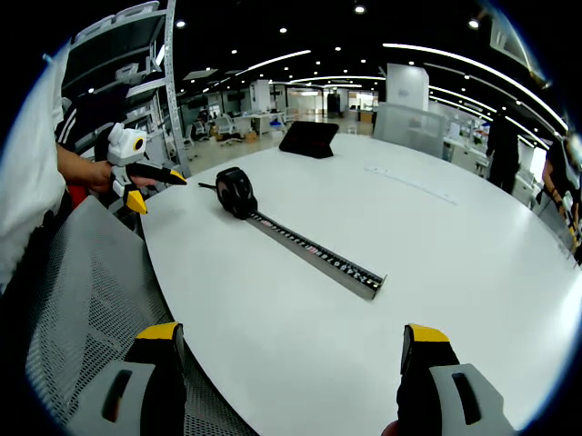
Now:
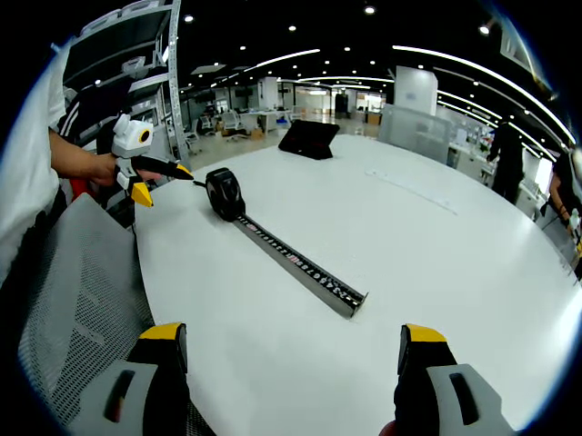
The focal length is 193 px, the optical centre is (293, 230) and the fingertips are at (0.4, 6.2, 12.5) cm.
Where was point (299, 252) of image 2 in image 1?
[317, 244]
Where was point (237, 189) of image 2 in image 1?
[250, 187]
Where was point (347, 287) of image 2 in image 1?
[367, 272]
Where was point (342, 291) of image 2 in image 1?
[362, 275]
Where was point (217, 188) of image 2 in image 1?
[230, 186]
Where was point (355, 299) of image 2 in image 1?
[375, 281]
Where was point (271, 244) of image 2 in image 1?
[288, 238]
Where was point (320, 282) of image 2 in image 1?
[341, 269]
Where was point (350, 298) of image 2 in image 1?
[370, 281]
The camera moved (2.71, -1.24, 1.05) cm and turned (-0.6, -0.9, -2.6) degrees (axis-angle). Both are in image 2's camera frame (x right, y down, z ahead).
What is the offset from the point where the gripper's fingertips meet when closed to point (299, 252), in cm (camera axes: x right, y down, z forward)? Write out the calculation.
Match in image 1: (317, 244)
Lens distortion: small
Without the rotation = (317, 244) rotated by (0.6, 0.9, 2.6) degrees = (319, 243)
Parallax in x = 319 - 299 = 20 px
Pixels from centre = 319 - 293 = 26 px
Depth = (focal length * move right - pixels from centre * move ahead) / parallax = (193 * 2.71 - 26 * 1.05) / 20 = (523.03 - 27.3) / 20 = 495.73 / 20 = 24.8 cm
Right of the camera = (x - centre x) * depth / focal length = (299 - 293) * 24.8 / 193 = 0.8 cm
Down from the camera = (y - centre y) * depth / focal length = (252 - 230) * 24.8 / 193 = 2.8 cm
Offset = (right, down, depth) - fingertips = (0.8, 2.8, 24.8) - (0.4, 6.2, 12.5) = (0.4, -3.4, 12.3) cm
Between the fingers? no
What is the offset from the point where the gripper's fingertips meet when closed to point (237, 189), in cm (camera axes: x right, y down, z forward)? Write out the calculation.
Match in image 1: (250, 187)
Lens distortion: small
Without the rotation = (250, 187) rotated by (0.6, 0.9, 2.6) degrees = (255, 183)
Parallax in x = 255 - 237 = 18 px
Pixels from centre = 255 - 293 = -38 px
Depth = (focal length * move right - pixels from centre * move ahead) / parallax = (193 * 2.71 - (-38) * 1.05) / 18 = (523.03 - (-39.9)) / 18 = 562.93 / 18 = 31.3 cm
Right of the camera: about -9.5 cm
Down from the camera: about -7.1 cm
Offset = (right, down, depth) - fingertips = (-9.5, -7.1, 31.3) - (0.4, 6.2, 12.5) = (-9.9, -13.3, 18.8) cm
Between the fingers? no
